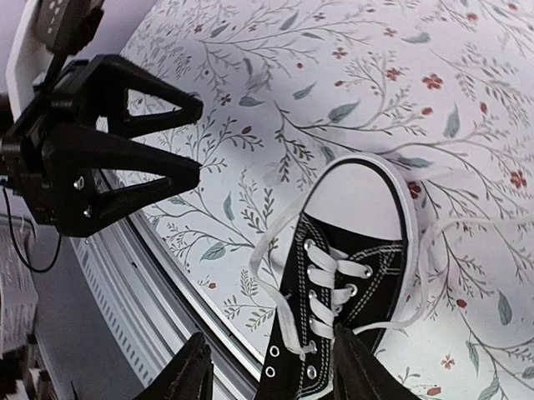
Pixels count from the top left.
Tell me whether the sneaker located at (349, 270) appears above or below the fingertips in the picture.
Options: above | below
above

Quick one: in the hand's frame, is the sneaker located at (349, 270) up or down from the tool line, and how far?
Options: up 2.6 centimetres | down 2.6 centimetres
down 2.6 centimetres

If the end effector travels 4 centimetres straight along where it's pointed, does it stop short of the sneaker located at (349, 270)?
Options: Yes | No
Yes

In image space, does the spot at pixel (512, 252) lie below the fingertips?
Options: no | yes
no

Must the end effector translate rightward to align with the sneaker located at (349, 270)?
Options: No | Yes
Yes

